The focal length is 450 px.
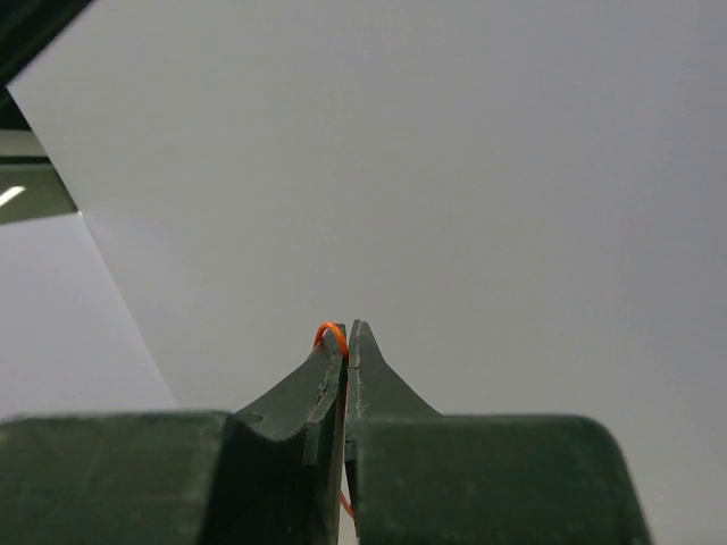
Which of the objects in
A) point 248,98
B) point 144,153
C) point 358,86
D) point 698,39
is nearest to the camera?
point 698,39

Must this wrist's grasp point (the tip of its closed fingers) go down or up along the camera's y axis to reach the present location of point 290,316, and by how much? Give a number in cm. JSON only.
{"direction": "down", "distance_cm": 3.8}

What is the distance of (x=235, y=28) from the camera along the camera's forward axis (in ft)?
1.666

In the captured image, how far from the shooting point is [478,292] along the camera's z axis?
0.532m

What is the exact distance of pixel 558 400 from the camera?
0.552 metres

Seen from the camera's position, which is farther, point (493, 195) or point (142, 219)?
point (142, 219)

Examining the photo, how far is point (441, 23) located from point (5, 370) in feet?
2.279

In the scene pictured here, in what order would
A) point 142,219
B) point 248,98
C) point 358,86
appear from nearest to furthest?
1. point 358,86
2. point 248,98
3. point 142,219

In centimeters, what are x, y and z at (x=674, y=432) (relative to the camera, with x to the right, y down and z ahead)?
(36.4, 18.5, 52.3)

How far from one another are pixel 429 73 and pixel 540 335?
32.0 centimetres

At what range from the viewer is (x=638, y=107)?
0.413 m

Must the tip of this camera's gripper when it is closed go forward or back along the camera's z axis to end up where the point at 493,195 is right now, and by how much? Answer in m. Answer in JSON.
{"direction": "forward", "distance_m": 0.336}

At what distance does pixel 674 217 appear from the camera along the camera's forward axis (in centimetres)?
44.0

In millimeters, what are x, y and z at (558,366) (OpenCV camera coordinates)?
(231, 109, 535)

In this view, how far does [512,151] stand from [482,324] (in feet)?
0.674

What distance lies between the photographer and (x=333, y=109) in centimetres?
50.6

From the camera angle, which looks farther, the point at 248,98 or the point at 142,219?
the point at 142,219

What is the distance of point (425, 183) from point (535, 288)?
0.569 ft

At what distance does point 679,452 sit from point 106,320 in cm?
83.8

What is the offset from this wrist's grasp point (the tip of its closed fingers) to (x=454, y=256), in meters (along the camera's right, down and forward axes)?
(0.109, -0.042, 0.376)

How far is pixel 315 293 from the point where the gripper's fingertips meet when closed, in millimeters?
464

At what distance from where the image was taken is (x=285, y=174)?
55.7cm

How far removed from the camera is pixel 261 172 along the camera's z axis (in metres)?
0.566

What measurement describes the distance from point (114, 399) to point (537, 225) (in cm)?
67.4

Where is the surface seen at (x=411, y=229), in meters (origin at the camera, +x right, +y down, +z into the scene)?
(0.054, -0.054, 0.530)

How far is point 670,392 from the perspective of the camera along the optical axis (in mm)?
507
